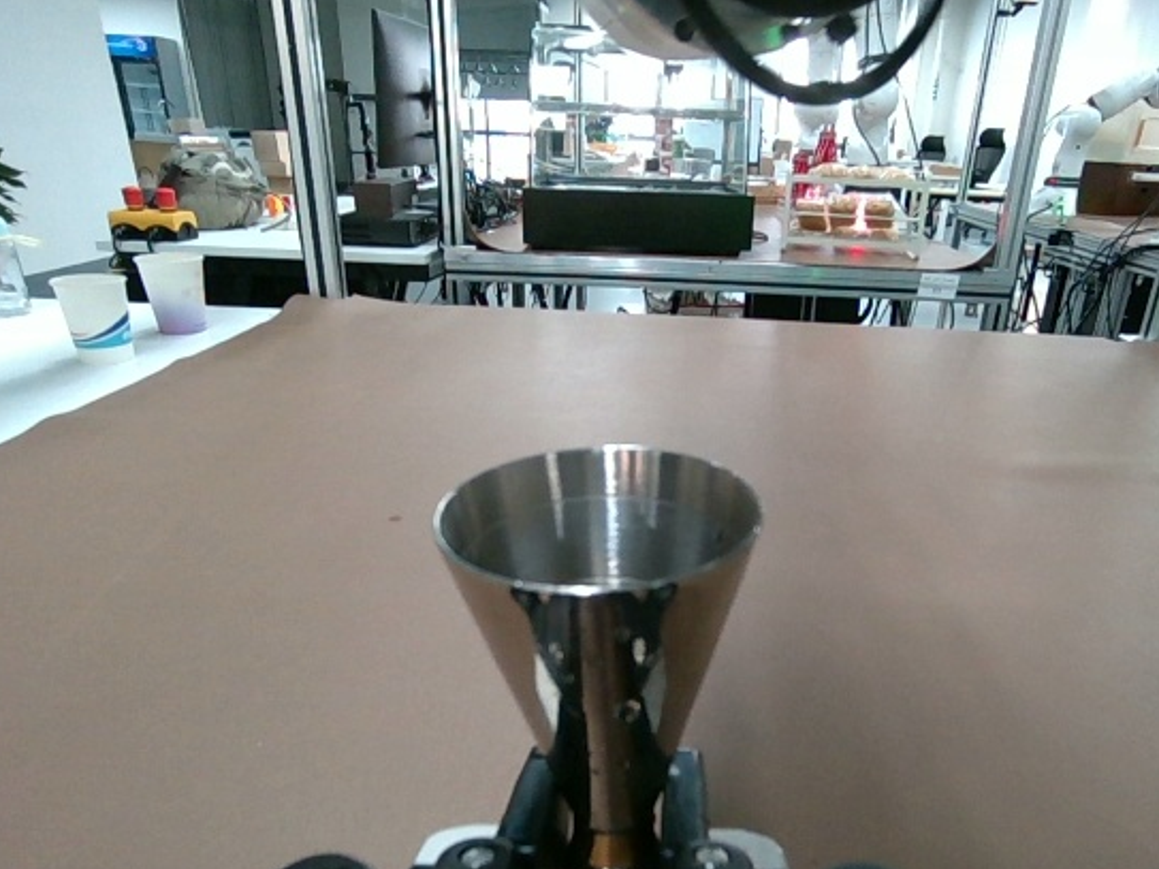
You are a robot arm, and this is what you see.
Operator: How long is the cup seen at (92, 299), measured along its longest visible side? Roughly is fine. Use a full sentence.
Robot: Lengthwise, the cup seen at (92, 299) comes in at around 0.09 m.
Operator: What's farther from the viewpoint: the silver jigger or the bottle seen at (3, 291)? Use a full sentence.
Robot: Of the silver jigger and the bottle seen at (3, 291), the one farther from the camera is the bottle.
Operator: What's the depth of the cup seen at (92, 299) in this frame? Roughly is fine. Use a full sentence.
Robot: The cup seen at (92, 299) lies at roughly 0.85 m from the camera.
